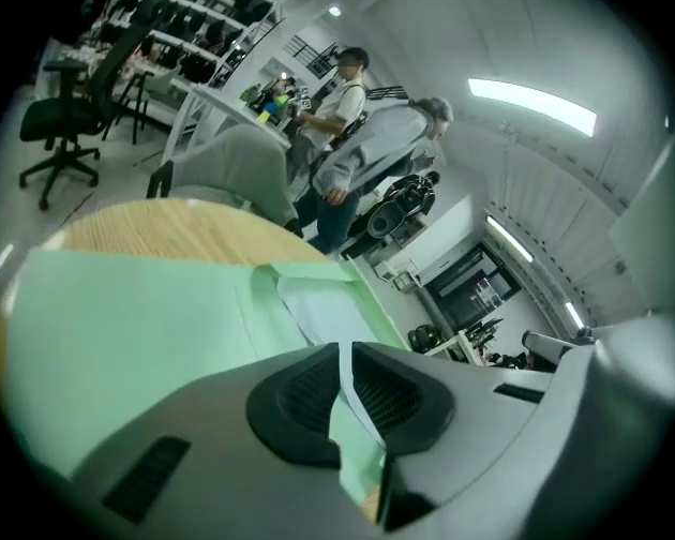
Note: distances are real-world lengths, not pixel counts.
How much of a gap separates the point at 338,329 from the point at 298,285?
0.096 metres

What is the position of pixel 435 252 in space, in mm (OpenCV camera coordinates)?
(2262, -402, 3382)

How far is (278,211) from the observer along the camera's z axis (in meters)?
0.628

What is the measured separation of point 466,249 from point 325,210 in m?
4.953

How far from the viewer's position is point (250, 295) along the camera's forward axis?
19.0cm

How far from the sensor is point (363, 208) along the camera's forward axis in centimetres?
382.5

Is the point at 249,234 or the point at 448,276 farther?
the point at 448,276

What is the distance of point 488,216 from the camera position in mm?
2745

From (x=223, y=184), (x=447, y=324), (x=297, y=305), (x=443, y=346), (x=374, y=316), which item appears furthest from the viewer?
(x=447, y=324)

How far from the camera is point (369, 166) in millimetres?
641

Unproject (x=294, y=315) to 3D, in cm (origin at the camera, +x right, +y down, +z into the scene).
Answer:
(-6.0, 6.4, 21.8)

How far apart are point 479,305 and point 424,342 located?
3.199m

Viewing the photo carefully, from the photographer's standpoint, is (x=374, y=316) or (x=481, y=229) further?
(x=481, y=229)

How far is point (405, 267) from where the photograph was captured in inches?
134.87

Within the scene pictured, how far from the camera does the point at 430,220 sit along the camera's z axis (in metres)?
2.777

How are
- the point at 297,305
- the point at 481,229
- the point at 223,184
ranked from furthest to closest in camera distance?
1. the point at 481,229
2. the point at 223,184
3. the point at 297,305

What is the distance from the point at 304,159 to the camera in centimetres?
108.9

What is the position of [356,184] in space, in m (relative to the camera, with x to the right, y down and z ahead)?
(0.090, -0.412, 0.723)

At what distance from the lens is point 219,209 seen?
0.759 feet

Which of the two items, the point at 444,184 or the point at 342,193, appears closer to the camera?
the point at 342,193

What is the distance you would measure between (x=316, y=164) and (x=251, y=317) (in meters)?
1.365

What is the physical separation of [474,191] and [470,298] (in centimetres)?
304.4

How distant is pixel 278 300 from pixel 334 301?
0.351 feet
